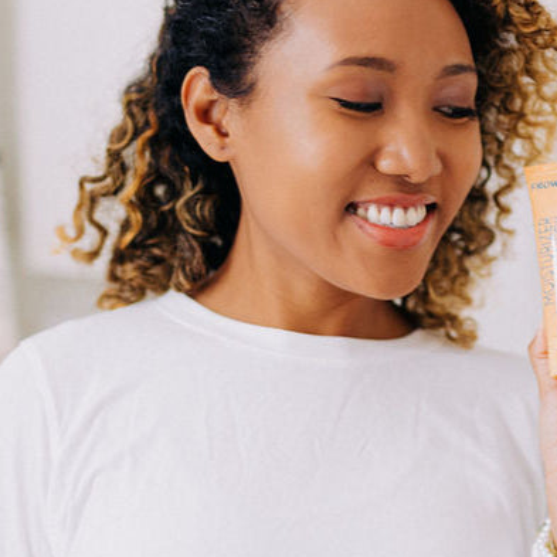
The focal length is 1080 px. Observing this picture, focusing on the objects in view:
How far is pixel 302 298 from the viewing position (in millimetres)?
696

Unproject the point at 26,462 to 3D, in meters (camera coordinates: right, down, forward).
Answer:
(-0.16, 0.11, 0.68)

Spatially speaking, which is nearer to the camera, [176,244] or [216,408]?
[216,408]

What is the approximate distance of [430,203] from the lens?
24.8 inches

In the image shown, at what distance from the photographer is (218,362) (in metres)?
0.69

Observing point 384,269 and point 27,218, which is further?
point 27,218

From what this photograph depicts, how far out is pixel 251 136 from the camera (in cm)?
65

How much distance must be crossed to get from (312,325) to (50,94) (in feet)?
1.88

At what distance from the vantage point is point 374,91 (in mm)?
599

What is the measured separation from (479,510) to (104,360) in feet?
0.83

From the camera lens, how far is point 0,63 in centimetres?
120

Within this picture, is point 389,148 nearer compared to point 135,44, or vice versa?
point 389,148

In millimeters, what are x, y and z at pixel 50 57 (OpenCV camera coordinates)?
(-242, -234, 1154)

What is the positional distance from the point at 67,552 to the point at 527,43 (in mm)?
444

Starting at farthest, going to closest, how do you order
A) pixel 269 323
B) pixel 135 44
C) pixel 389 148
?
pixel 135 44
pixel 269 323
pixel 389 148

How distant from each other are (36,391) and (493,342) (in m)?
0.47

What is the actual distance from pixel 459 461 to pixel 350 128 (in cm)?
22

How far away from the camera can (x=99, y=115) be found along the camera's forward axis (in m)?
1.12

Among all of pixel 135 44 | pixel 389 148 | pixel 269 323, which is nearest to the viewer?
pixel 389 148

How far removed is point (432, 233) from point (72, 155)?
0.61m

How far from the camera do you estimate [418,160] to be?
593 millimetres

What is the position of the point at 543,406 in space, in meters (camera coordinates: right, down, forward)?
(0.15, 0.07, 0.63)

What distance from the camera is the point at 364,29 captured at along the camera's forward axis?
0.60 meters
